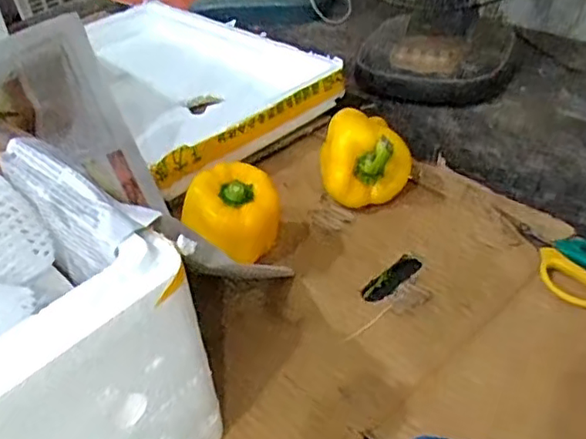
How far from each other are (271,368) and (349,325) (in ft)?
0.241

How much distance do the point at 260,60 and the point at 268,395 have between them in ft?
1.536

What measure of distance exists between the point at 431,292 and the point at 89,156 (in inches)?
13.31

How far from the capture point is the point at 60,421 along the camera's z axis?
0.309m

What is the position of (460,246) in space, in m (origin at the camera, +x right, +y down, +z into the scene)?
(0.152, 0.025, 0.557)

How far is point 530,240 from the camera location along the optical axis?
0.548 m

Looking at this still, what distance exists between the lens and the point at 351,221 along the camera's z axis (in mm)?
599

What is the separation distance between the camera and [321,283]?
544mm

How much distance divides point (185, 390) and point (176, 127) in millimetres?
400

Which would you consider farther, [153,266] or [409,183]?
[409,183]

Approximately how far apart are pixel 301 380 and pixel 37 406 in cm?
21.7

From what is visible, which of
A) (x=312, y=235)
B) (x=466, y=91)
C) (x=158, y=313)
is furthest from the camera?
(x=466, y=91)

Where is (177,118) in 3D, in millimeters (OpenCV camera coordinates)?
(-137, -120, 728)

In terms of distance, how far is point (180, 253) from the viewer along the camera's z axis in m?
0.345

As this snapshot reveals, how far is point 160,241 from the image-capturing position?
1.143ft

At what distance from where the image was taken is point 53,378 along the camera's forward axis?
0.965 feet

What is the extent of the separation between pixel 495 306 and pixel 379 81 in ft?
1.179

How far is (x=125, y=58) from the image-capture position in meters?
0.858

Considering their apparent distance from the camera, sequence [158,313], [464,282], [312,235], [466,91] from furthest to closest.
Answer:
[466,91]
[312,235]
[464,282]
[158,313]

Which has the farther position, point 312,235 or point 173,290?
point 312,235

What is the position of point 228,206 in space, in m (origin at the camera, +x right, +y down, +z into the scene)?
(-0.054, -0.011, 0.515)

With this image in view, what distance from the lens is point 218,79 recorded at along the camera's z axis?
791 millimetres

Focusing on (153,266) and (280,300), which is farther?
(280,300)
